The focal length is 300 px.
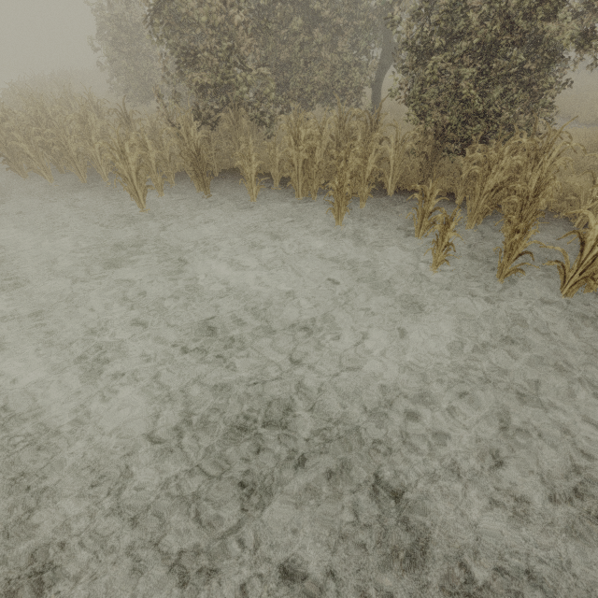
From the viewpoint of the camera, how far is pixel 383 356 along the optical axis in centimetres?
408

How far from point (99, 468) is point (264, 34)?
11.3 m

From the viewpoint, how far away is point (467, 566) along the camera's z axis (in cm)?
246

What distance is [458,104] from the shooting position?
21.9 ft

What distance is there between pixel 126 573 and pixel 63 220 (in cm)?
801

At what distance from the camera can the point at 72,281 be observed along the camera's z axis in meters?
5.62

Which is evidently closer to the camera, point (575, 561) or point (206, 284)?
point (575, 561)

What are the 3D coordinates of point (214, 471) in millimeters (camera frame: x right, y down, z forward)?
(-873, 1780, 3088)

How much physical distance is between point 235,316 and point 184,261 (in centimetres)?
206

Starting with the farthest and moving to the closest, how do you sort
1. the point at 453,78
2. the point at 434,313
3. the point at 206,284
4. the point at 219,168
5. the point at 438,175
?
the point at 219,168 → the point at 438,175 → the point at 453,78 → the point at 206,284 → the point at 434,313

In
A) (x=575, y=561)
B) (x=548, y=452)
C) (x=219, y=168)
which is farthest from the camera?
(x=219, y=168)

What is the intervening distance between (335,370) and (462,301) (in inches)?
97.8

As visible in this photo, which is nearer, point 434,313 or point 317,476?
point 317,476

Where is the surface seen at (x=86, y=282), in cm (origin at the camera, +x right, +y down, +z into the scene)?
(-397, -31, 559)

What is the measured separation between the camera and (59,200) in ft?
27.8

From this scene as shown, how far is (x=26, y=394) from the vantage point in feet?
12.6

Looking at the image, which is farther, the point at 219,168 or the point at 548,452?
the point at 219,168

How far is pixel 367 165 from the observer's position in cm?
666

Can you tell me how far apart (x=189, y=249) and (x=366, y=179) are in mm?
4255

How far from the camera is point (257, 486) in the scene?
2.97 meters

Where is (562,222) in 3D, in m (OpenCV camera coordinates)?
(5.71, -1.65, 6.49)

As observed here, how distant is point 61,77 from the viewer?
69.4 feet

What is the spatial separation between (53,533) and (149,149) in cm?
778
